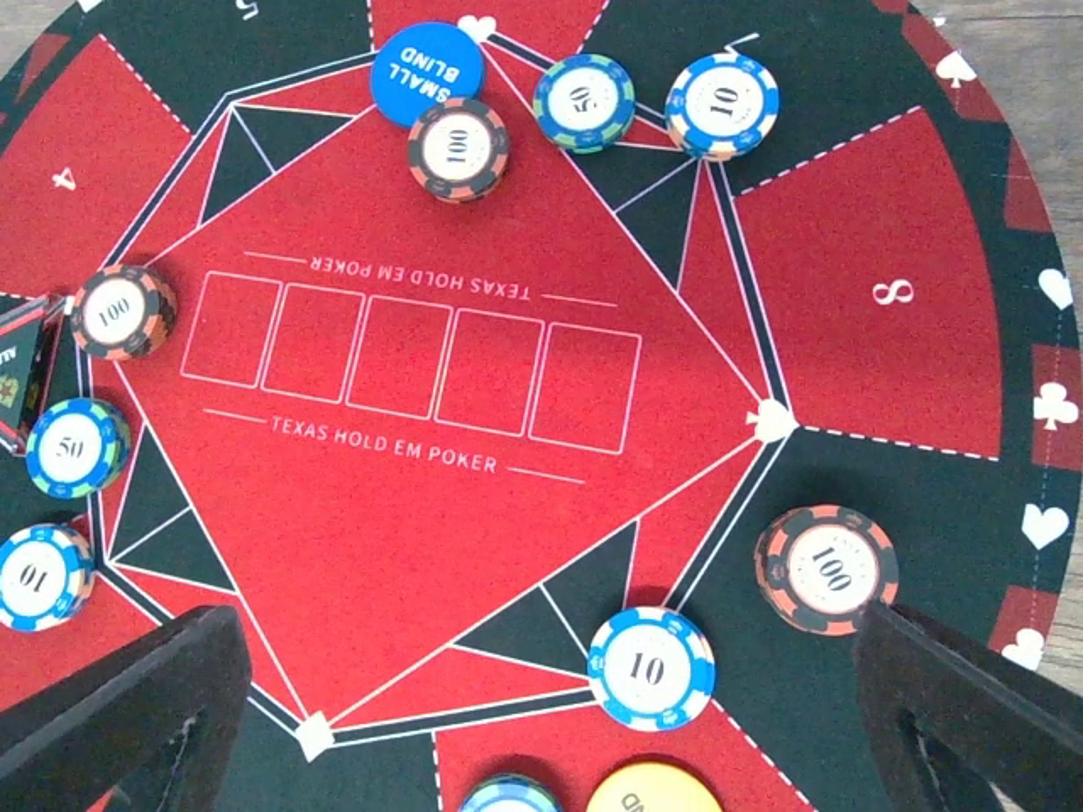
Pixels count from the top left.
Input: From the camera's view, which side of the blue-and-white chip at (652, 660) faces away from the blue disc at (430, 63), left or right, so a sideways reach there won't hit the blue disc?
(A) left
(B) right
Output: B
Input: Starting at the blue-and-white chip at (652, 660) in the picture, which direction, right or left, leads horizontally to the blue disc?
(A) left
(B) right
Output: A
